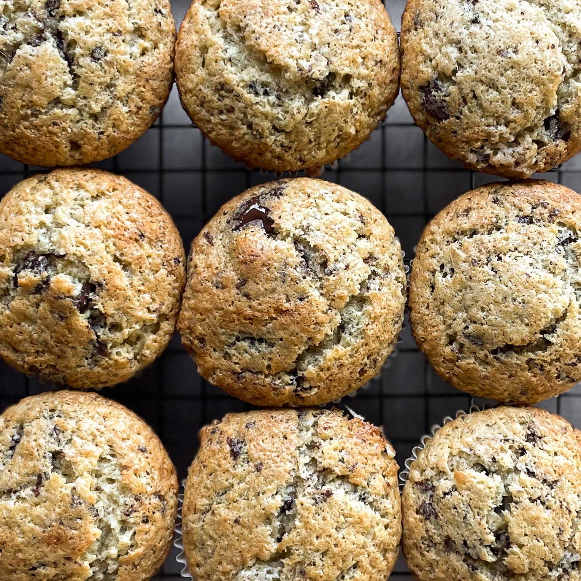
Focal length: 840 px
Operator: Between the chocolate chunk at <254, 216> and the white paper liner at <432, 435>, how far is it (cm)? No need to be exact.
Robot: 9 centimetres
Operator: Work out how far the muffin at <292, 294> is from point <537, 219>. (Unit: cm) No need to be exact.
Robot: 8 centimetres
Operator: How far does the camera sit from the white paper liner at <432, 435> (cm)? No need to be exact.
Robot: 28 centimetres
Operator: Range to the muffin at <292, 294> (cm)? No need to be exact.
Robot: 25 centimetres
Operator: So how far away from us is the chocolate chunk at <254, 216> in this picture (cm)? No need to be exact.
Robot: 26 centimetres
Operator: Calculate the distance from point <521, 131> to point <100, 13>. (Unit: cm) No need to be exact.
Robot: 13 centimetres
